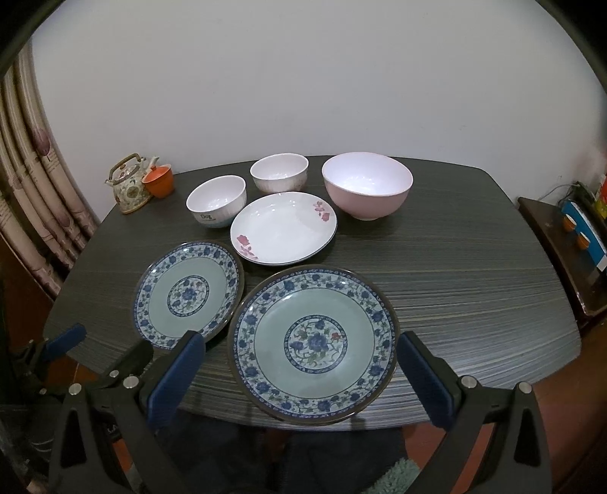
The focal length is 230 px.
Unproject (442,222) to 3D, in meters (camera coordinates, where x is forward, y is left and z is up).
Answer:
(0.368, -0.264, 0.066)

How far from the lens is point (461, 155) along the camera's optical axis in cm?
49.6

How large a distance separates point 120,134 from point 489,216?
102.8 cm

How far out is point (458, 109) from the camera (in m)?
0.403

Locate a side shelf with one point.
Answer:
(562, 243)

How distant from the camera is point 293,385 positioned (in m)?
0.223

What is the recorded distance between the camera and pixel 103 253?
42.2 cm

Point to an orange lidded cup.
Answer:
(159, 181)

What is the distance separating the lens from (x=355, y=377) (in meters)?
0.221

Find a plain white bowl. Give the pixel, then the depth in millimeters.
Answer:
[279,171], 471 millimeters

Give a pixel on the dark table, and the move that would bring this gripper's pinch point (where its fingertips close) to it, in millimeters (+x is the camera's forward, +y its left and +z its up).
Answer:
[474, 285], offset (150, -264, -4)

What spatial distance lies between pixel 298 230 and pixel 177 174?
19.02 inches

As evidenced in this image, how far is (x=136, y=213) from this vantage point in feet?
1.667

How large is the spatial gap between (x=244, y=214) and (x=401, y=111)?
0.449m

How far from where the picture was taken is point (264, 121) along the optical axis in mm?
508

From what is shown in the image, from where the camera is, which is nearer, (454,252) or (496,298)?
(496,298)

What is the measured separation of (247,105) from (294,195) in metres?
0.294

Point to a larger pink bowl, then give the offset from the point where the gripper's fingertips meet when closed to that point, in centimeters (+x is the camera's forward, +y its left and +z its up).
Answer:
(366,184), offset (27.7, -12.4, 17.3)

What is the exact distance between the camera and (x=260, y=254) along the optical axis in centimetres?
35.0

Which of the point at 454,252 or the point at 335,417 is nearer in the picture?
the point at 335,417

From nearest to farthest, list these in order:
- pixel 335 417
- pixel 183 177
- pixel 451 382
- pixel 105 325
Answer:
1. pixel 451 382
2. pixel 335 417
3. pixel 105 325
4. pixel 183 177

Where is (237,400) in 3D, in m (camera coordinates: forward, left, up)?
(0.222, 0.069, -0.159)

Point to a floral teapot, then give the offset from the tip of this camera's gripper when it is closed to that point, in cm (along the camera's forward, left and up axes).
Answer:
[129, 188], offset (34.9, 44.5, 22.0)
